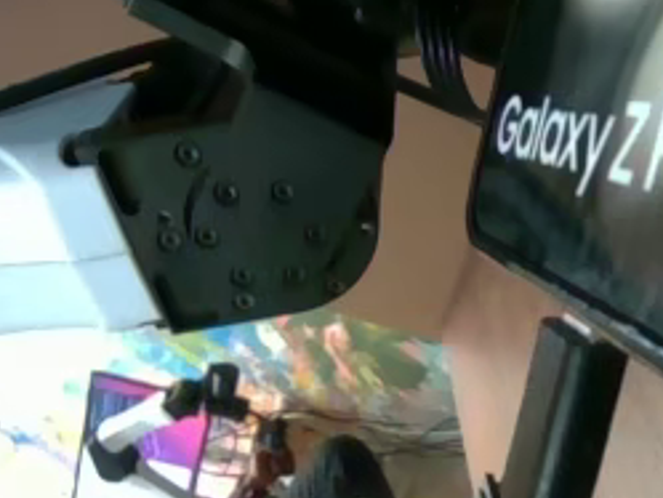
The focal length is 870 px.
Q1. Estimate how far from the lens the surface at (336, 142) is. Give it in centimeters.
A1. 21.8

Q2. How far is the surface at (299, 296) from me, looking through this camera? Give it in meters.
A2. 0.242

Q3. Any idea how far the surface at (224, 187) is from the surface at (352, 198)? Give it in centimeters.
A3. 3.2

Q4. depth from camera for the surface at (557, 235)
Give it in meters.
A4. 0.076

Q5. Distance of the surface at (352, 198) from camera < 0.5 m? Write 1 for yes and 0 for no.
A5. 1

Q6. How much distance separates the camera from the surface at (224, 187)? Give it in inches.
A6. 9.0

